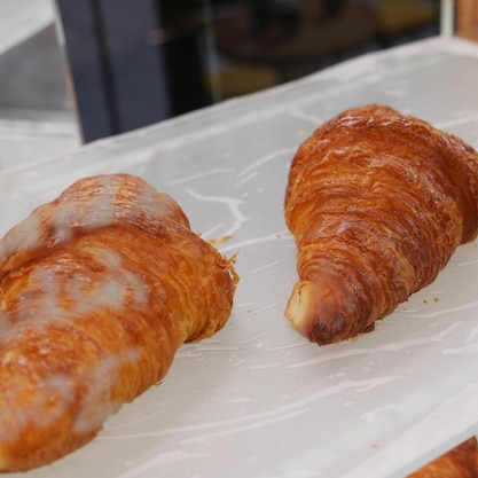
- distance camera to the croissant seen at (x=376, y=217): 57 cm
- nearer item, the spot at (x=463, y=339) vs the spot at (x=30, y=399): the spot at (x=30, y=399)
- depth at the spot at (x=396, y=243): 57 cm
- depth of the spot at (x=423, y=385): 55 cm
